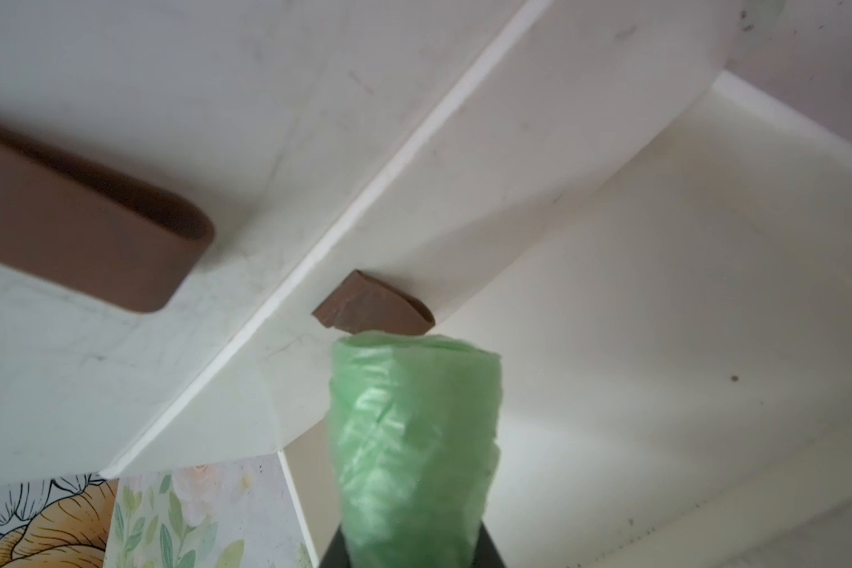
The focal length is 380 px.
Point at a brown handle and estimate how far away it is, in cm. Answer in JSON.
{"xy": [54, 212], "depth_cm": 5.6}
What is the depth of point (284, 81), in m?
0.063
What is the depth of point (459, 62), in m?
0.073
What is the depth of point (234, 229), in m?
0.080
